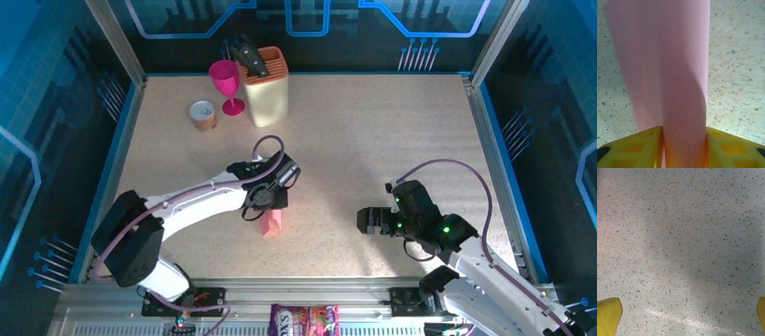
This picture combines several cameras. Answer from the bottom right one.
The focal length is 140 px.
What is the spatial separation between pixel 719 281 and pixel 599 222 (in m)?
0.24

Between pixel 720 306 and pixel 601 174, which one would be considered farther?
pixel 601 174

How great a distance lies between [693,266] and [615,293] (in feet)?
0.47

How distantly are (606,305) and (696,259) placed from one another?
12.4 cm

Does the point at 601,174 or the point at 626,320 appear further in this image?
the point at 601,174

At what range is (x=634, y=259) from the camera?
0.22m

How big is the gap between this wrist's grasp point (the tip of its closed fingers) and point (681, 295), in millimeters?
97

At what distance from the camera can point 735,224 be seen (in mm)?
170

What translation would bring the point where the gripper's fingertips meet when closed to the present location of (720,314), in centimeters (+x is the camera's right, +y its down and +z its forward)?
(4.4, 4.1, 7.3)

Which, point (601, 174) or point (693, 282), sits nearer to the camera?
point (693, 282)

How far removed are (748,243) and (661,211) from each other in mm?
133

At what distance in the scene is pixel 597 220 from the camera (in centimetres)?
26.6

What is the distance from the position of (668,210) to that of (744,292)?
0.503 feet

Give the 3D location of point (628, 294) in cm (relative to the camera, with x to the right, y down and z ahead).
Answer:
(-8.3, 6.8, 22.0)

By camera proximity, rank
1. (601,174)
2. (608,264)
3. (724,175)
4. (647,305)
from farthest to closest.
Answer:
(601,174) → (608,264) → (647,305) → (724,175)

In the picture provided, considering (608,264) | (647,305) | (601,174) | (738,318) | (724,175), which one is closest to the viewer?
(738,318)

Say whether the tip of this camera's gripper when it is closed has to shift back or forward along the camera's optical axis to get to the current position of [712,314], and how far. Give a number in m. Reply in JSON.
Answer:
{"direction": "forward", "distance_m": 0.076}

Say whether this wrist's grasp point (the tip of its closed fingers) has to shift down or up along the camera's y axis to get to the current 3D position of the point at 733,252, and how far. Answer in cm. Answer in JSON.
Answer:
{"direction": "up", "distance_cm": 3.4}

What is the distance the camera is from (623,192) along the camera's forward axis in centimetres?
24.8

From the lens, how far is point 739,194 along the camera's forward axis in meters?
0.17

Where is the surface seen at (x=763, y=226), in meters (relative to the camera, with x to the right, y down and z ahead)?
(0.098, -0.031, 0.158)

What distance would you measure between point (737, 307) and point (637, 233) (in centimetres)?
18.1

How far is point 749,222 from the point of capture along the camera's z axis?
16.4 cm

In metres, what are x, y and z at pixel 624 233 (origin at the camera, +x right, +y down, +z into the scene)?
(-0.095, -0.032, 0.237)

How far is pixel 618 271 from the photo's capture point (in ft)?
0.77

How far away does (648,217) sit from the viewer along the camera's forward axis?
22.2 cm

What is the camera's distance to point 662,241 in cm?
20.7
